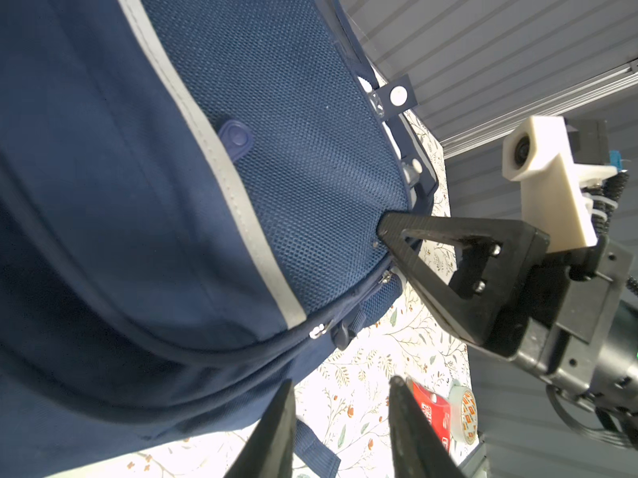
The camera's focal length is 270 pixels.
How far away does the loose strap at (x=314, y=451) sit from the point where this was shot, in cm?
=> The loose strap at (x=314, y=451) sits about 27 cm away.
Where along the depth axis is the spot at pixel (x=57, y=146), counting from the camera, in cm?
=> I'd estimate 8 cm.
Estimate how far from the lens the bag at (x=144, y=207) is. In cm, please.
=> Its depth is about 9 cm.
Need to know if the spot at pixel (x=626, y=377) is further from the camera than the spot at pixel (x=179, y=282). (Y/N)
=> Y
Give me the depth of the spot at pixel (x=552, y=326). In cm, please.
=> 11 cm or so.
